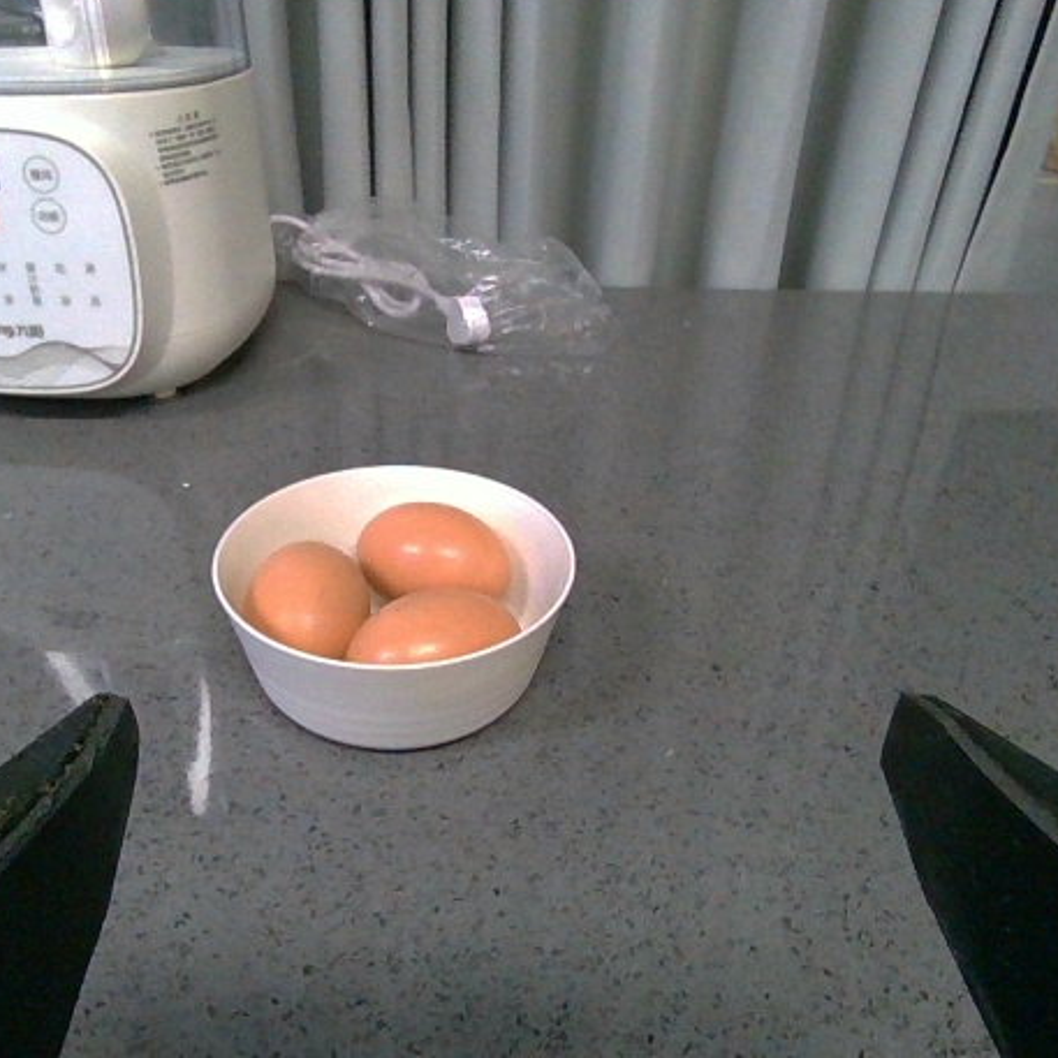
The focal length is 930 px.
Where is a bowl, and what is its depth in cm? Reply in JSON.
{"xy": [357, 704], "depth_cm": 26.9}
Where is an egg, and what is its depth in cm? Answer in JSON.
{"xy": [434, 623], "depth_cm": 27.6}
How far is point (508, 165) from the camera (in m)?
0.68
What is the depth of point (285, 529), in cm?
33.3
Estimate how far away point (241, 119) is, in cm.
50.4
